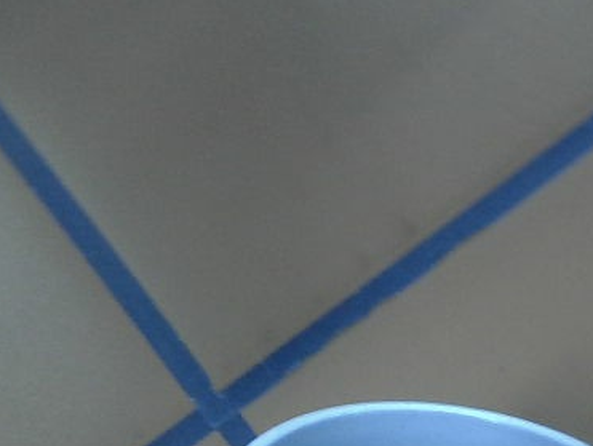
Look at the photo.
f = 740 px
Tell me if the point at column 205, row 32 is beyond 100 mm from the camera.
yes
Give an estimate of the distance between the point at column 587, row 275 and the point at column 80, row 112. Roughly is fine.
188 mm
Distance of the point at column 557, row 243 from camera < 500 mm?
yes
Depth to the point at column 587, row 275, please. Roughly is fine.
255 mm
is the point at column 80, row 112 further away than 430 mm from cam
no
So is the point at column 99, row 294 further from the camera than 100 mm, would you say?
yes
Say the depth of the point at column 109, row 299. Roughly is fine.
268 mm
